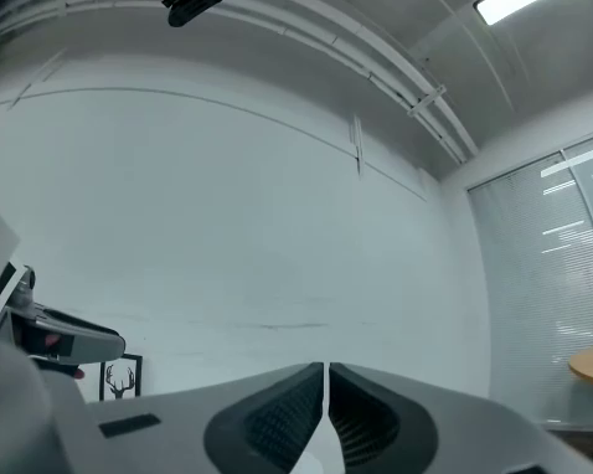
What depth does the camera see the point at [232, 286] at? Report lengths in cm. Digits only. 68.2
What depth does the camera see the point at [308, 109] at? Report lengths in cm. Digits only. 131.0
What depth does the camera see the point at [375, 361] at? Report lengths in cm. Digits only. 78.5
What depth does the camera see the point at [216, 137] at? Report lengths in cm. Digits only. 88.2
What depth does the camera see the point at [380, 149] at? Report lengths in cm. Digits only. 153.7
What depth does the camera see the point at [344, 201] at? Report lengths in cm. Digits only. 106.9
